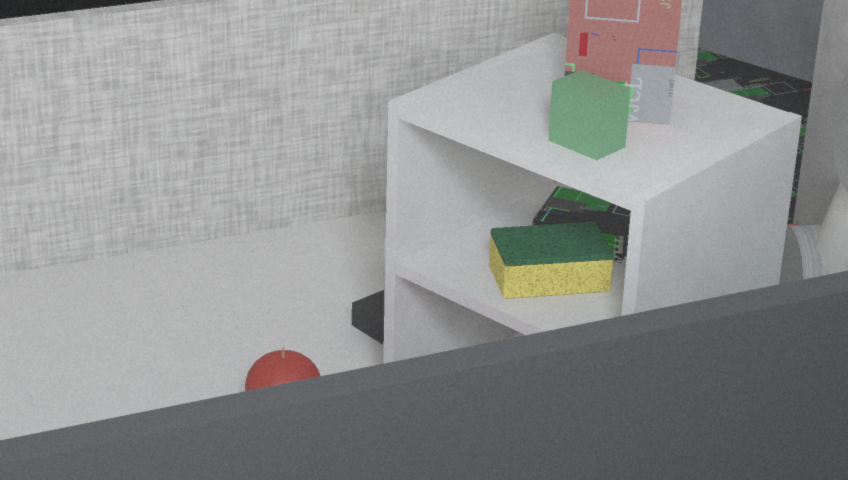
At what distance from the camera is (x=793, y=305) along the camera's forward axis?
3.258 feet

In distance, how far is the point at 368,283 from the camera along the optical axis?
1972 mm

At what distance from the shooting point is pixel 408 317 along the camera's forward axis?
5.590 feet

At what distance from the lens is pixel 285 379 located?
1.686 metres

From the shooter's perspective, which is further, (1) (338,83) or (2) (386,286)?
(1) (338,83)

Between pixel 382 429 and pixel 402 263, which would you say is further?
pixel 402 263

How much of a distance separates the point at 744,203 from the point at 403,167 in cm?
30.3

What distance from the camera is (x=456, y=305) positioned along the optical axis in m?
1.758

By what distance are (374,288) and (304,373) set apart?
28.3 centimetres

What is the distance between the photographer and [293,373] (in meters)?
1.690

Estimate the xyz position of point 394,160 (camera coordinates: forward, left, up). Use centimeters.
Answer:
(161.3, 2.6, 7.1)

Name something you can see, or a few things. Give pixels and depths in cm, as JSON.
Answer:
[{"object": "sponge", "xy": [550, 260], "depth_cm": 159.3}]

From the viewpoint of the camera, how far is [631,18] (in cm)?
152.4

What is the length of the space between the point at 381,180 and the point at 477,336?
14.19 inches

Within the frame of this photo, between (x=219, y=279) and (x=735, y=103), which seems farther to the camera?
(x=219, y=279)

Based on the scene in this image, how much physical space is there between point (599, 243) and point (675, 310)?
640 mm

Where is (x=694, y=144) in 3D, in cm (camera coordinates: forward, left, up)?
(153.0, -22.9, 8.1)

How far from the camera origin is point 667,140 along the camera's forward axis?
5.040 feet
